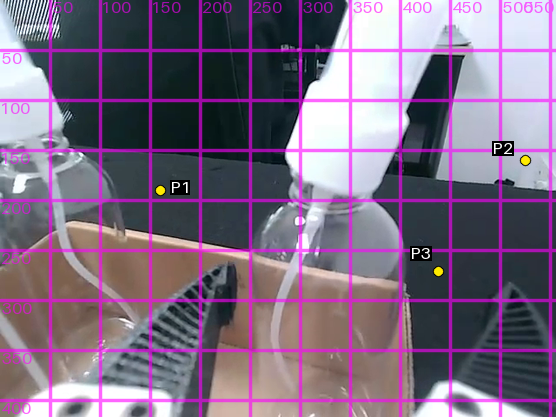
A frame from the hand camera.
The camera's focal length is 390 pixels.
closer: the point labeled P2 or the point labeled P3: the point labeled P3
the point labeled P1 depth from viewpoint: 28.6cm
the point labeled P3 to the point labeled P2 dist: 130.3cm
